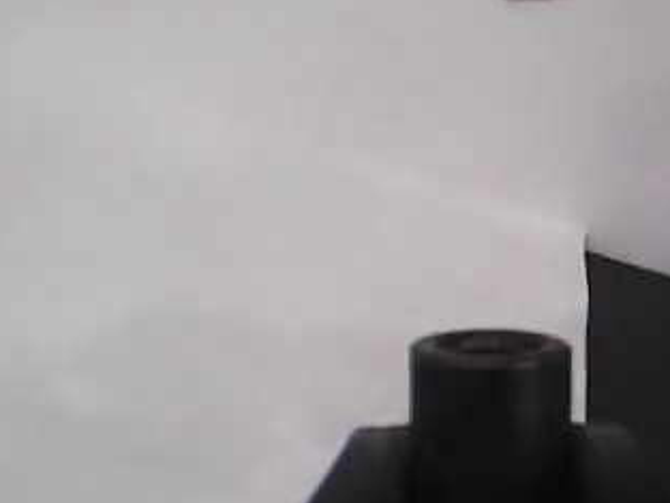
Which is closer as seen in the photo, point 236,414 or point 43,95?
point 236,414

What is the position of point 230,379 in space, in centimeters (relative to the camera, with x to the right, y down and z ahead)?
(-4.9, 6.0, 51.2)

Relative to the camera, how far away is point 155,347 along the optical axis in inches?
20.65

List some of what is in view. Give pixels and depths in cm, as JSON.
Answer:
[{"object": "upright sleeve", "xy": [489, 375], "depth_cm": 10.5}]

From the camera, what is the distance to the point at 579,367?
1.924 ft

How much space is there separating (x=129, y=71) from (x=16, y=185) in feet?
0.525

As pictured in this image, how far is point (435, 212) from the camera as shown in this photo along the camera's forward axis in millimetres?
725

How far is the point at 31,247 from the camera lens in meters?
0.582

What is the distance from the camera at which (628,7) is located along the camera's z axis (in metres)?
0.663

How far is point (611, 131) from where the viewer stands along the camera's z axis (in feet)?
2.309

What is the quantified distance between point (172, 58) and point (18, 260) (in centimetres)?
23.6

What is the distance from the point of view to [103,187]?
2.161 feet

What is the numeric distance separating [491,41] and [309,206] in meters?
0.164

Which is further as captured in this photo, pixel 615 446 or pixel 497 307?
pixel 497 307

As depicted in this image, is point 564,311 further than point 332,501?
Yes

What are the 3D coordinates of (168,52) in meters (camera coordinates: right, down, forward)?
(-0.114, -0.139, 0.754)

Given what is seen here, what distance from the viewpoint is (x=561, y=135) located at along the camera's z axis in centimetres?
71.3

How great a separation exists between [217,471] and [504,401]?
0.365m
